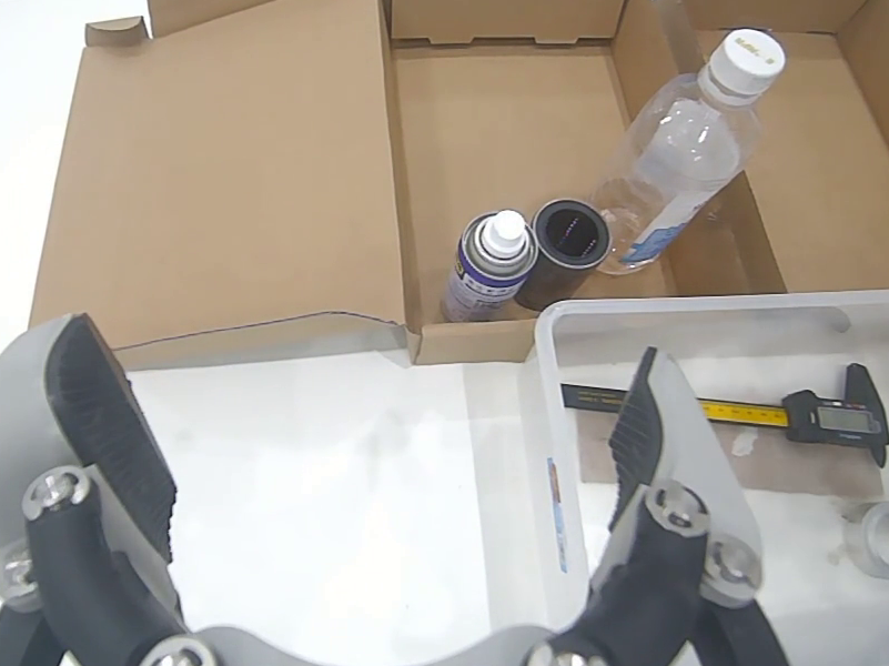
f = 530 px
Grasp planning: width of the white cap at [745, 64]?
Around 2.9 cm across.
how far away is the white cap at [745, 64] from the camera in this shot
About 23.5 cm from the camera.
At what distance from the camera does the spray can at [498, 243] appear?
It's about 29.0 cm away.
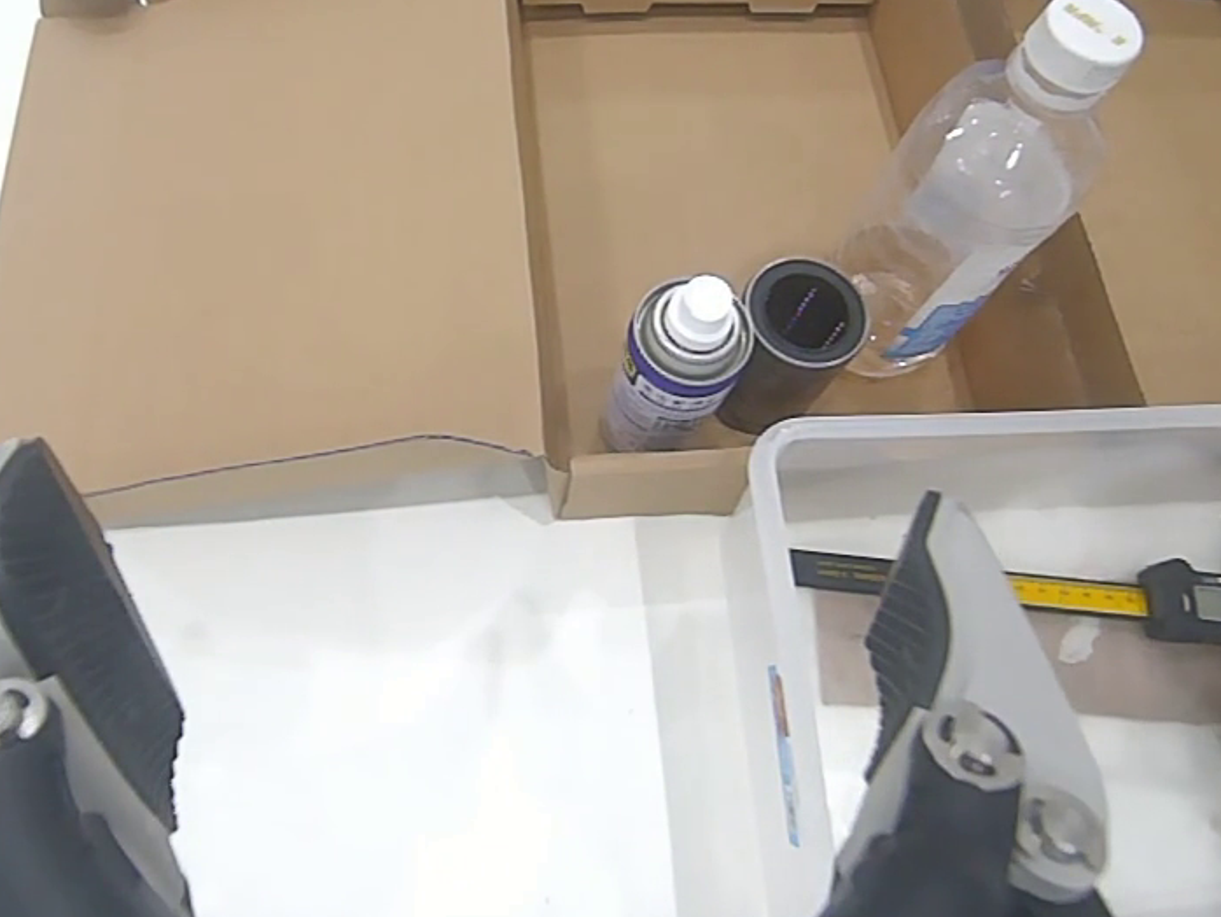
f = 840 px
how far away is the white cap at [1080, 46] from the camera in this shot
About 23.5 cm from the camera.
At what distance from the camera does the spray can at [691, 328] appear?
It's about 29.0 cm away.
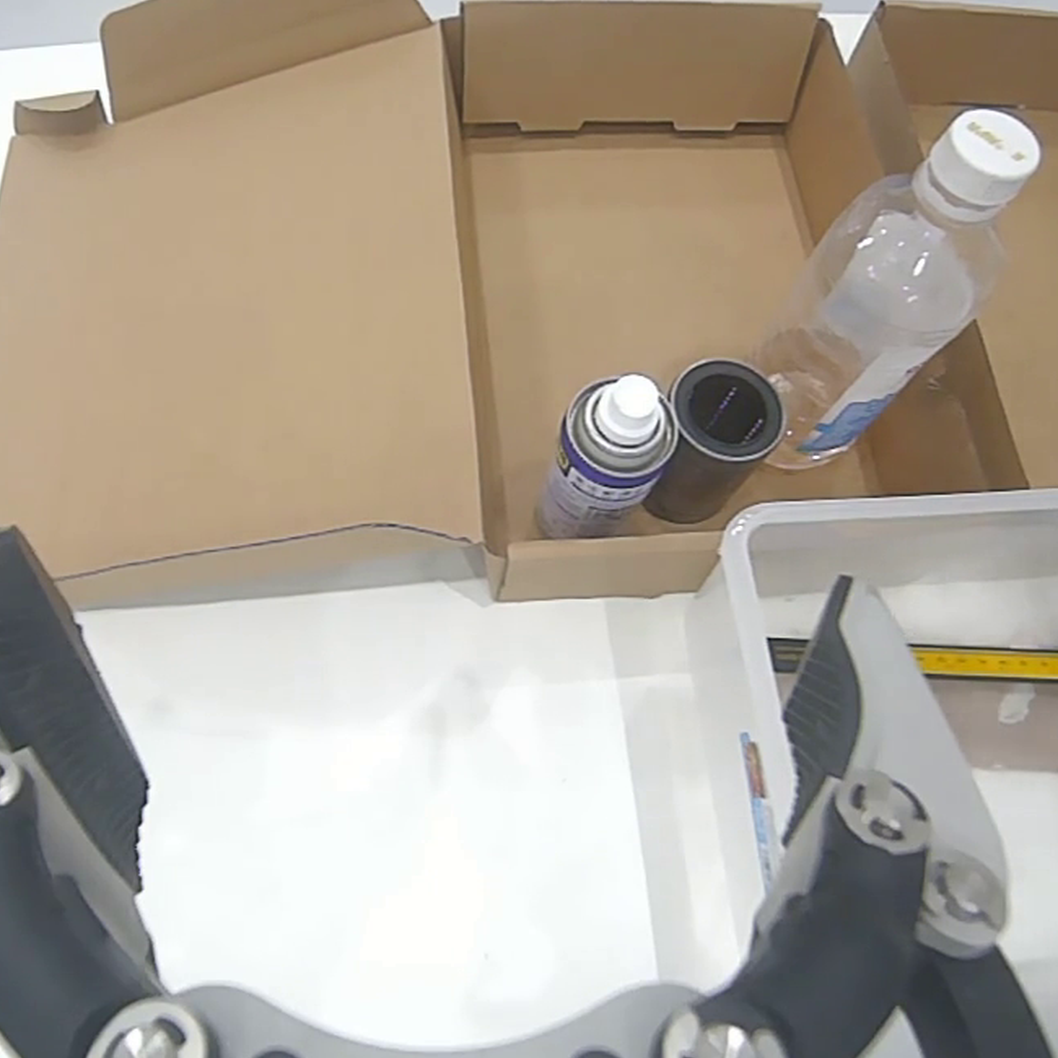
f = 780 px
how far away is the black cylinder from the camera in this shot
About 34.0 cm from the camera.
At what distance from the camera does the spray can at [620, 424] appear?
It's about 28.9 cm away.
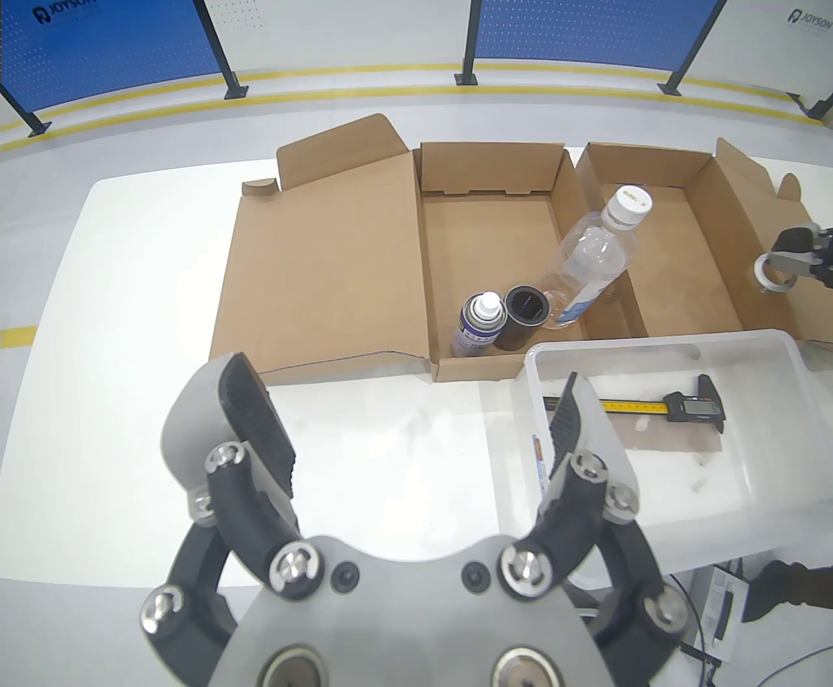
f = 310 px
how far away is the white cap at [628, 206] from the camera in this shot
About 23.5 cm from the camera.
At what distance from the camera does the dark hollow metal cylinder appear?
It's about 34.0 cm away.
